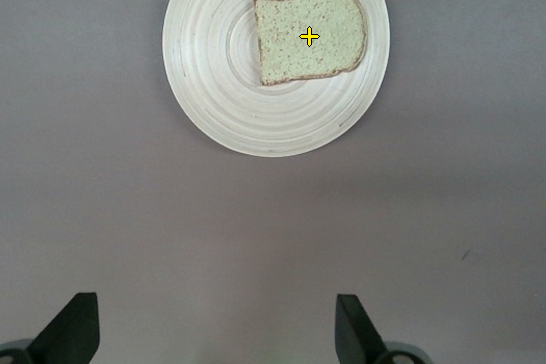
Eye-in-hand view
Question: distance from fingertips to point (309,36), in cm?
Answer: roughly 44.5 cm

